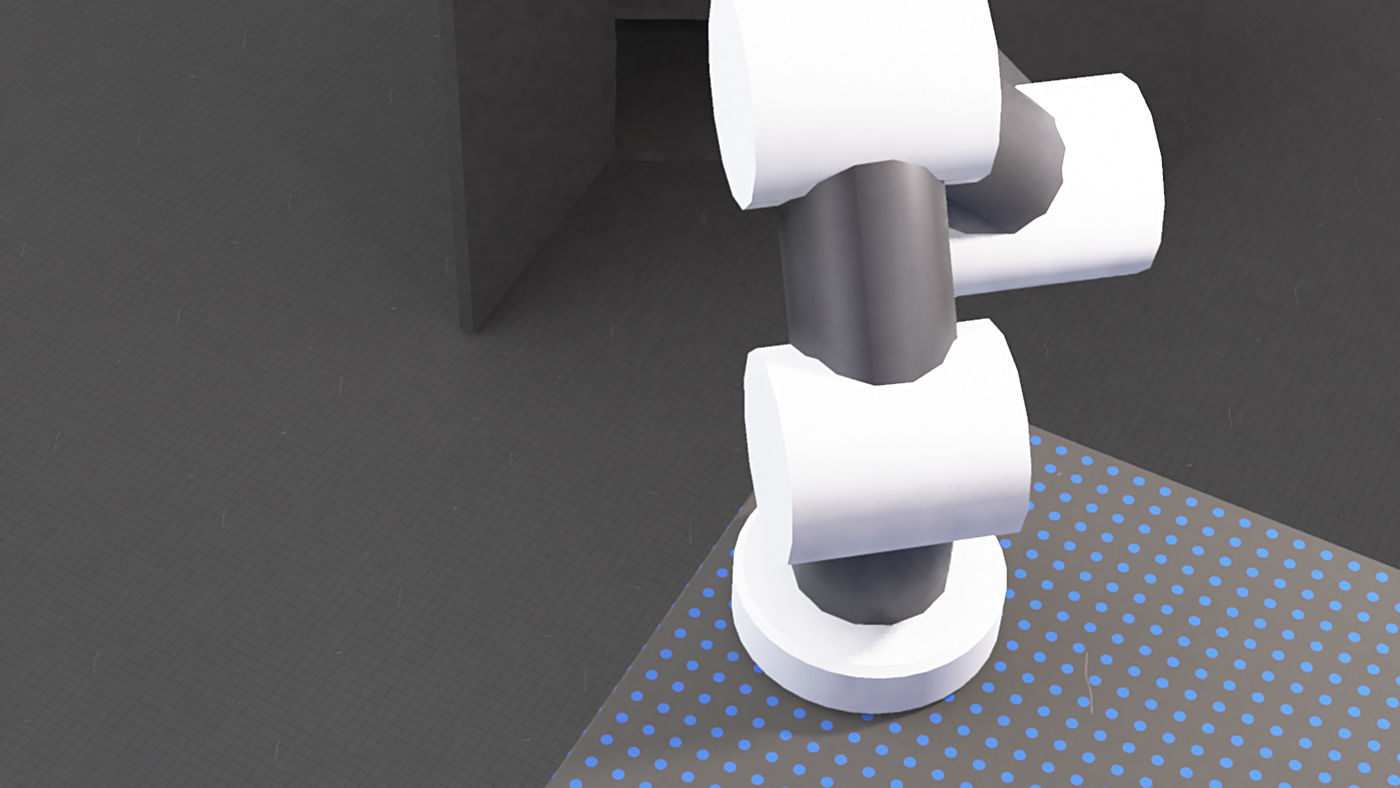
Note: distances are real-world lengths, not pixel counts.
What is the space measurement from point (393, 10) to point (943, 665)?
1670 millimetres

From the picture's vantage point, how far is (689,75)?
2613mm

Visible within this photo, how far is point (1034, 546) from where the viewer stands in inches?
49.46

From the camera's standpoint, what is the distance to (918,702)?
118.0 cm

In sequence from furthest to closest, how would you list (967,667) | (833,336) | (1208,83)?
1. (1208,83)
2. (967,667)
3. (833,336)

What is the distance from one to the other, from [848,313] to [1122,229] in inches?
7.29

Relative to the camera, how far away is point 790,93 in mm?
1060

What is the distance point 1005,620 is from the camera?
122.4 centimetres

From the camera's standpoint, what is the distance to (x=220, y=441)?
2.272 meters

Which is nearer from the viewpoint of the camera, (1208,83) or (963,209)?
(963,209)

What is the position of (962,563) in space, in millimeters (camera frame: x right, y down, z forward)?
(123, 79, 1203)

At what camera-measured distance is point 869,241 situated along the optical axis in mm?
1087

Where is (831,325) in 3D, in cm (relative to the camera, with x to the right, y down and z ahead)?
(5.6, -2.9, 109.8)

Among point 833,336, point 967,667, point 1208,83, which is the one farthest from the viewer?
point 1208,83

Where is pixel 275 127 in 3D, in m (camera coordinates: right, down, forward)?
(-0.424, -0.266, 2.561)

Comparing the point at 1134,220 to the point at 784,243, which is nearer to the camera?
the point at 784,243

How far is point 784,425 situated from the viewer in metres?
1.087

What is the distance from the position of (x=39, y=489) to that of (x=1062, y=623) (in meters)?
1.252

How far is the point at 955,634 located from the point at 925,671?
2.4 centimetres

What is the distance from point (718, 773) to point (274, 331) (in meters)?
1.291

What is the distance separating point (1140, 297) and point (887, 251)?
4.507ft

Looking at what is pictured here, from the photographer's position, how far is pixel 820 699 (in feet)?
3.873
